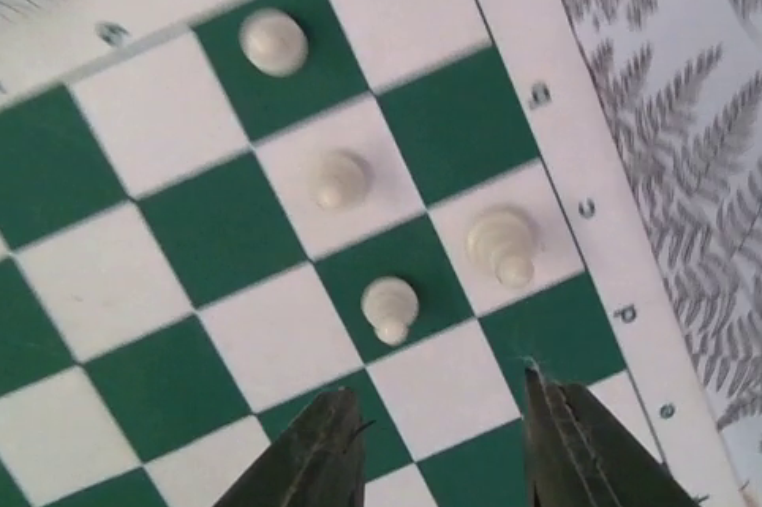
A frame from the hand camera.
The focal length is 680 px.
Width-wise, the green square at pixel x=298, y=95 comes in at 3.6 centimeters.
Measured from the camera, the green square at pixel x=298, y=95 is 18.8 centimeters away.
